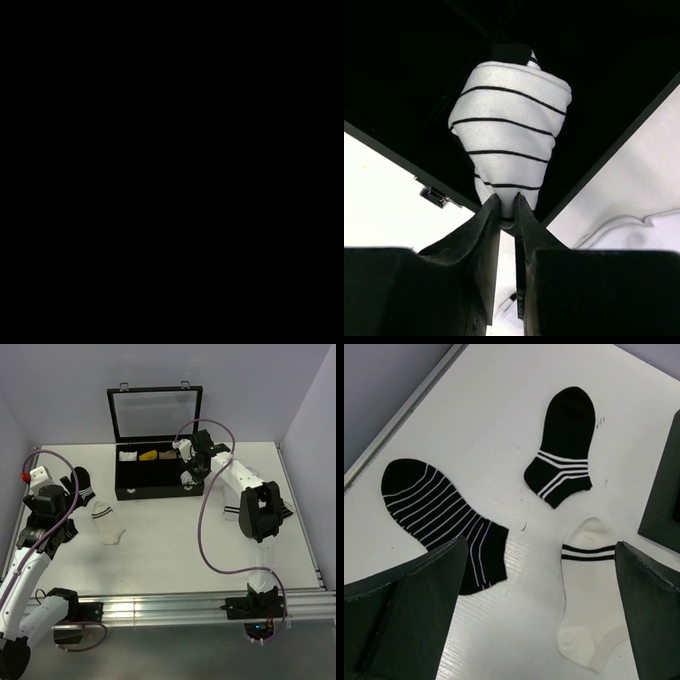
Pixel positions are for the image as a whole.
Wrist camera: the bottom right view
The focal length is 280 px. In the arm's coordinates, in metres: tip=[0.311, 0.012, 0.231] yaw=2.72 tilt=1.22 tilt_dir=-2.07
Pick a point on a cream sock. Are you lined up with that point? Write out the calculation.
Cream sock: at (588, 599)
Going straight down, the gripper lands at: (510, 580)
Error right in the picture ≈ 0.103 m
Error up in the picture ≈ -0.022 m
Picture right, in the arm's axes = (cos(yaw), sin(yaw)) = (cos(2.72), sin(2.72)) = (-0.912, 0.409)
Picture up, in the arm's axes = (-sin(yaw), cos(yaw)) = (-0.409, -0.912)
Move = error right × picture right + error up × picture up = 0.103 × (-0.912, 0.409) + (-0.022) × (-0.409, -0.912) = (-0.085, 0.062) m
New position = tip + move = (0.311, 0.012) + (-0.085, 0.062) = (0.226, 0.074) m
Length of the move = √((-0.085)² + 0.062²) = 0.105 m
Lined up (within 0.02 m)? 0.105 ≥ 0.02, so no
